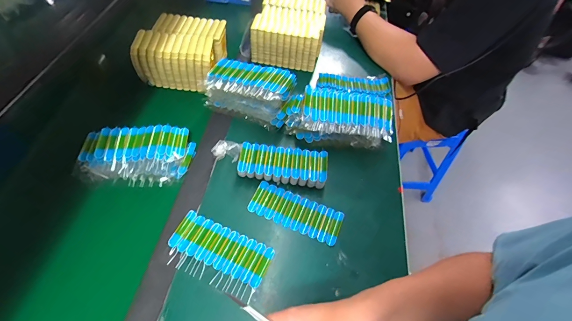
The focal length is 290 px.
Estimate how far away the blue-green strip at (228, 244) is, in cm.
44.4
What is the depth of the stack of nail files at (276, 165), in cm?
52.3
